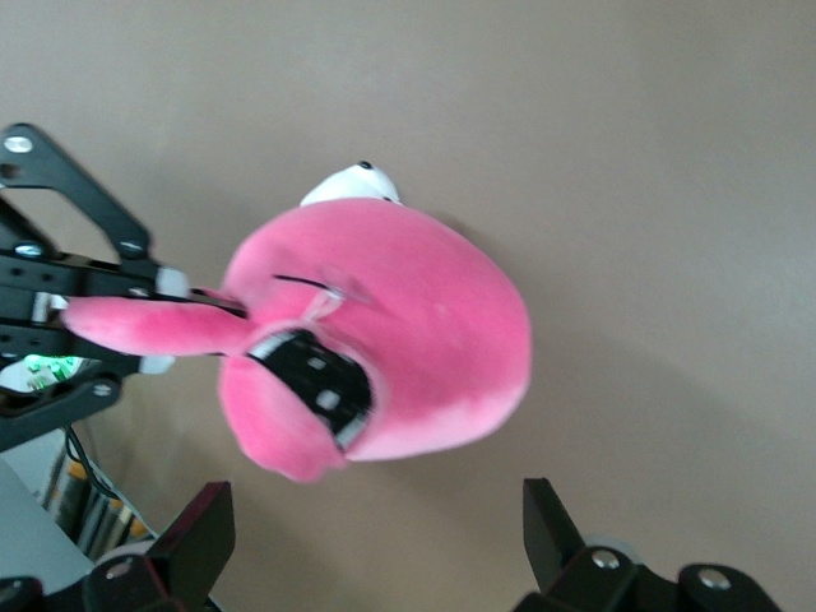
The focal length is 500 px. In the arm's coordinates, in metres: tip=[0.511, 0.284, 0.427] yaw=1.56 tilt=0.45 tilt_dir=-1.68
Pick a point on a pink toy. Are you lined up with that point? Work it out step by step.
Pink toy: at (378, 347)
Where the gripper would land: (459, 421)
Offset right in the image ≈ -0.024 m
Offset up in the image ≈ 0.039 m
Image right, in the arm's axes = (cos(yaw), sin(yaw)) = (cos(1.56), sin(1.56)) = (0.011, 1.000)
Image up, in the arm's axes = (-sin(yaw), cos(yaw)) = (-1.000, 0.011)
Move = offset right · image right + offset up · image up = -0.024 · (0.011, 1.000) + 0.039 · (-1.000, 0.011) = (-0.039, -0.024) m
Goal = tip + move = (0.511, 0.284) + (-0.039, -0.024) = (0.472, 0.260) m
Distance to move = √((-0.039)² + (-0.024)²) = 0.046 m
Lined up (within 0.02 m)? 0.046 ≥ 0.02, so no
